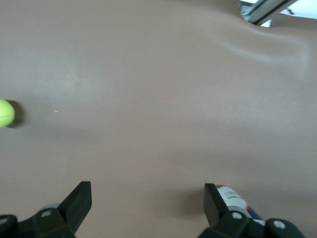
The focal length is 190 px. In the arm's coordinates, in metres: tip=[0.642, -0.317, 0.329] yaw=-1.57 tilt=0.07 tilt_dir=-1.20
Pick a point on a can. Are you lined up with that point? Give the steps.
Can: at (234, 198)
Where the gripper would land: (147, 137)
Gap right in the picture ≈ 0.204 m
Gap up in the picture ≈ -0.145 m
Picture right, in the arm's axes = (cos(yaw), sin(yaw)) = (cos(-1.57), sin(-1.57)) = (0.001, -1.000)
Picture up, in the arm's axes = (-sin(yaw), cos(yaw)) = (1.000, 0.001)
Move = gap right × picture right + gap up × picture up = 0.204 × (0.001, -1.000) + (-0.145) × (1.000, 0.001) = (-0.145, -0.204) m
Goal = tip + move = (0.642, -0.317) + (-0.145, -0.204) = (0.497, -0.521) m
Distance to move = √((-0.145)² + (-0.204)²) = 0.250 m
Lined up (within 0.02 m)? 0.250 ≥ 0.02, so no
